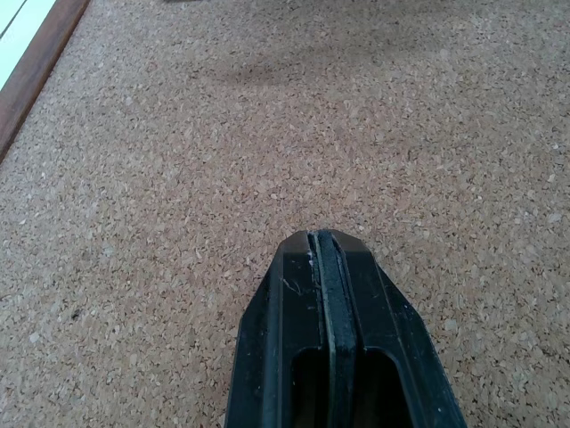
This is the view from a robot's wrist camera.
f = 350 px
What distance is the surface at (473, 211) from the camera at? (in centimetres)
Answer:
10.5 centimetres.
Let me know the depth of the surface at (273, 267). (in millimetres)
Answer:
It's 77 millimetres away.
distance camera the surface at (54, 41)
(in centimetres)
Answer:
It's about 16.9 centimetres away.
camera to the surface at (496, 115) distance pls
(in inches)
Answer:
That's 4.6 inches.
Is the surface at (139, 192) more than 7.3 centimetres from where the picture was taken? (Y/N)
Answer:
Y.
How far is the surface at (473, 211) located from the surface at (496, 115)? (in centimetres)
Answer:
Straight line: 3.9 centimetres.
